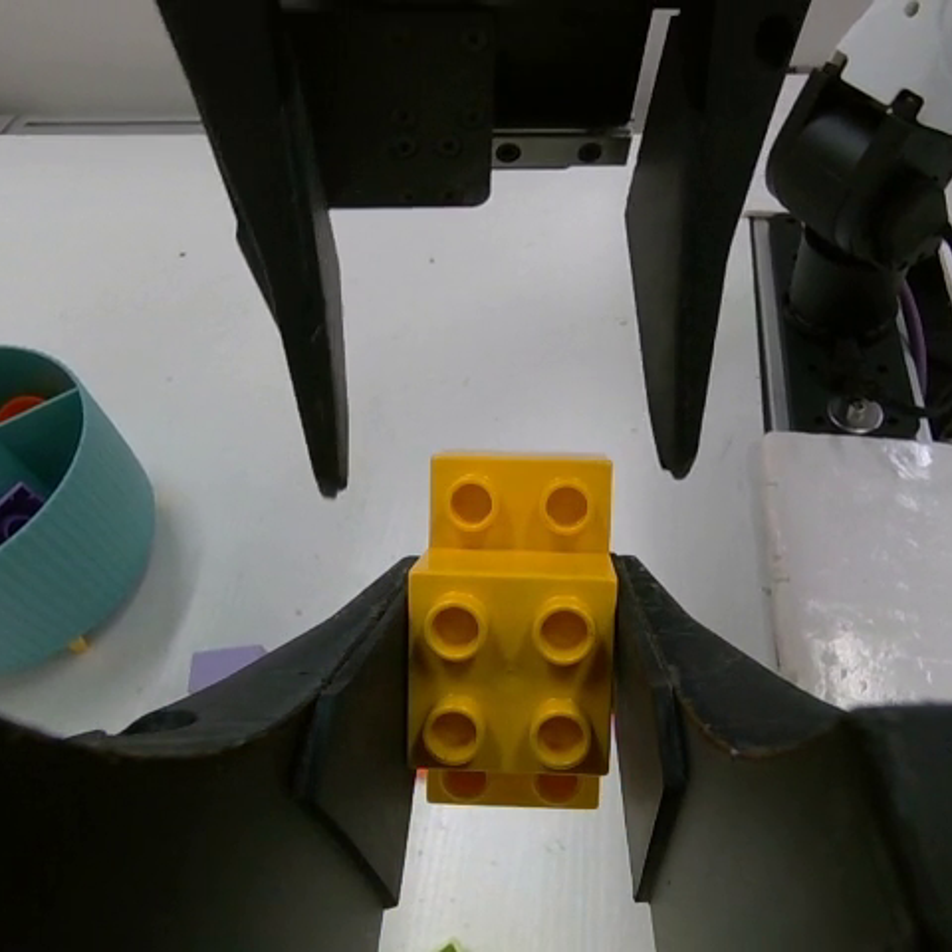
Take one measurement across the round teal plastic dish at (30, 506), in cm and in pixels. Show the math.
Physical size ≈ 15.4 cm
Edges: (29, 352), (29, 665)
Size in the image = 665 − 352 = 313 px
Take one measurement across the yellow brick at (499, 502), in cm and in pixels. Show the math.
Physical size ≈ 3.1 cm
Edges: (432, 501), (610, 505)
Size in the image = √((610 − 432)² + (505 − 501)²) = 178 px
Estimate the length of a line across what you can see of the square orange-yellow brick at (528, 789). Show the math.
Physical size ≈ 2.9 cm
Edges: (427, 786), (597, 792)
Size in the image = √((597 − 427)² + (792 − 786)²) = 170 px
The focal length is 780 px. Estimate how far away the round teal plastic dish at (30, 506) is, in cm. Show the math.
Depth = focal length × physical size / size in the image = 780 × 15.4 / 313 = 38.4 cm
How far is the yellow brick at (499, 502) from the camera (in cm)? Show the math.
Depth = focal length × physical size / size in the image = 780 × 3.1 / 178 = 13.6 cm
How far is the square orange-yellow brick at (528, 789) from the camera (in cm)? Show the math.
Depth = focal length × physical size / size in the image = 780 × 2.9 / 170 = 13.3 cm
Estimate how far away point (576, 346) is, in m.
0.49
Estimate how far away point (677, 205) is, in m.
0.14
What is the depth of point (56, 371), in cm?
37.9
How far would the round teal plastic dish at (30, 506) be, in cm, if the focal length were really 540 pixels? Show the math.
Depth = focal length × physical size / size in the image = 540 × 15.4 / 313 = 26.6 cm
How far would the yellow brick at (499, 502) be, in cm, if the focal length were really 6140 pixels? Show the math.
Depth = focal length × physical size / size in the image = 6140 × 3.1 / 178 = 106.9 cm
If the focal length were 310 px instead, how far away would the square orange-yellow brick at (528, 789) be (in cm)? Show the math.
Depth = focal length × physical size / size in the image = 310 × 2.9 / 170 = 5.3 cm
